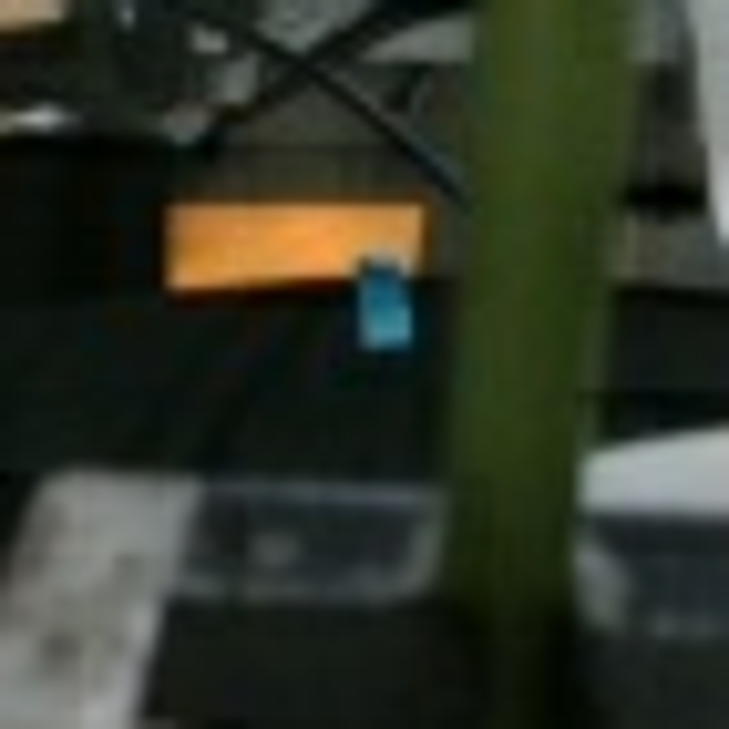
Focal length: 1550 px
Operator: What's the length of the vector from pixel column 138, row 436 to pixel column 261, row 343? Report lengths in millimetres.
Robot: 113
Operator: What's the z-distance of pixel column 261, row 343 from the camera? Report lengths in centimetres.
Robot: 115.1
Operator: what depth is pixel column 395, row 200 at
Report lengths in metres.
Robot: 2.336
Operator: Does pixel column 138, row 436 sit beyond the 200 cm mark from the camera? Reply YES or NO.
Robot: NO
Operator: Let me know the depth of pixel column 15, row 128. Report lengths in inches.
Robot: 83.8
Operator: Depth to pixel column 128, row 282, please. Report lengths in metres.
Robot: 2.334
